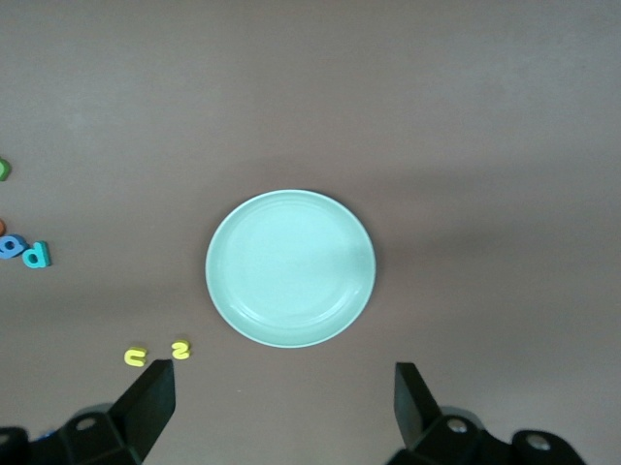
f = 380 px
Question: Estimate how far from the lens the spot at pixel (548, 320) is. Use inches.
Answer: Looking through the camera, the spot at pixel (548, 320) is about 19.7 in away.

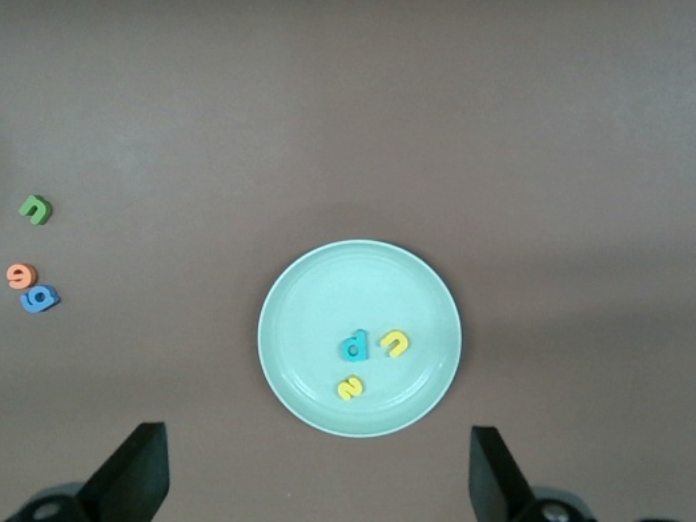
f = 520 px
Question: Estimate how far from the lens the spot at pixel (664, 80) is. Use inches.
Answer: Looking through the camera, the spot at pixel (664, 80) is about 18.8 in away.

